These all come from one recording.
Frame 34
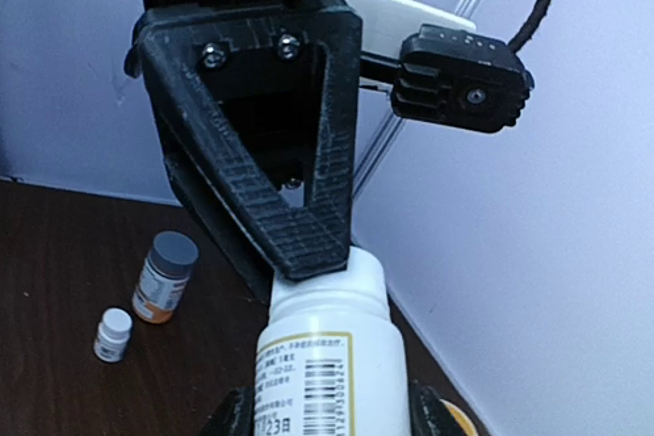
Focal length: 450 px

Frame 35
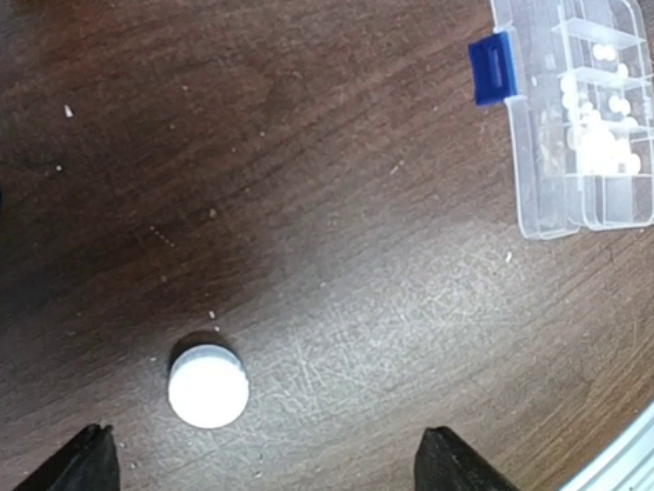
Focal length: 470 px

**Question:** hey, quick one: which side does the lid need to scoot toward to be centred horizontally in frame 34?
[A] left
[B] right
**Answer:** [B]

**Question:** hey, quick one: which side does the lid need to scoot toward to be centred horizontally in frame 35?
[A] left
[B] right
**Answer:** [B]

